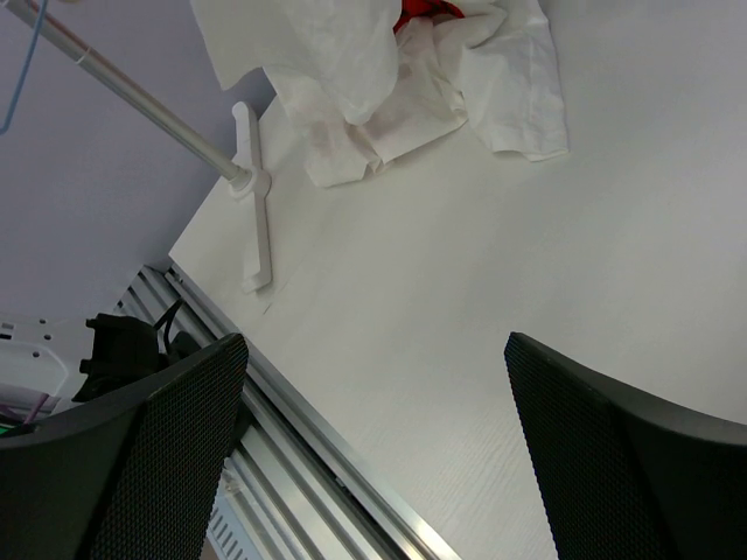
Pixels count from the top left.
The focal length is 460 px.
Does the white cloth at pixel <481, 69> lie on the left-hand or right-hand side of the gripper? right
